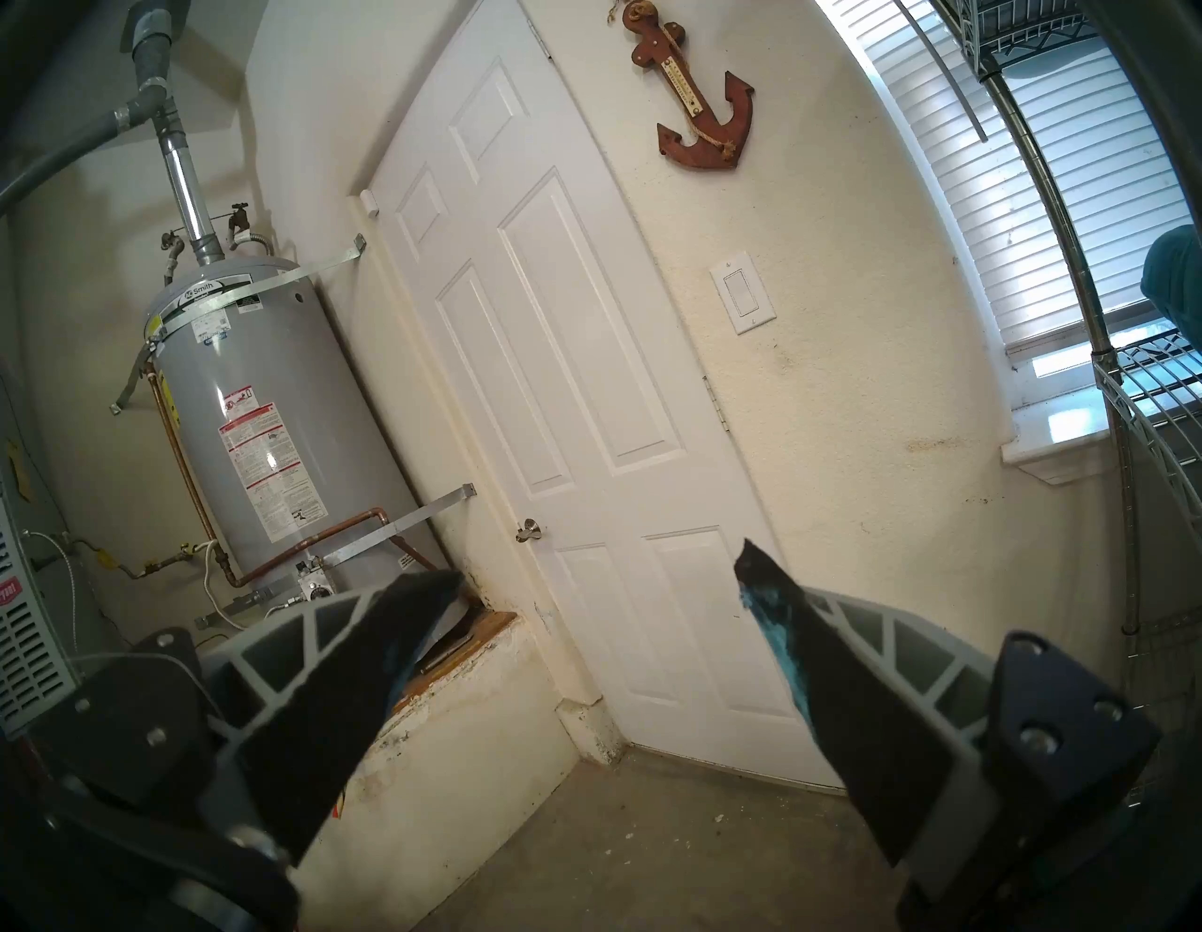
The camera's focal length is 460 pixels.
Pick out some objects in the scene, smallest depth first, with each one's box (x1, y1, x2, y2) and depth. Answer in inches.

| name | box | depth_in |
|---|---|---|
| brown wooden anchor | [623, 0, 754, 169] | 23.9 |
| white light switch | [710, 252, 776, 333] | 27.1 |
| white panel door | [371, 0, 838, 784] | 40.6 |
| gray water heater | [146, 256, 416, 590] | 50.9 |

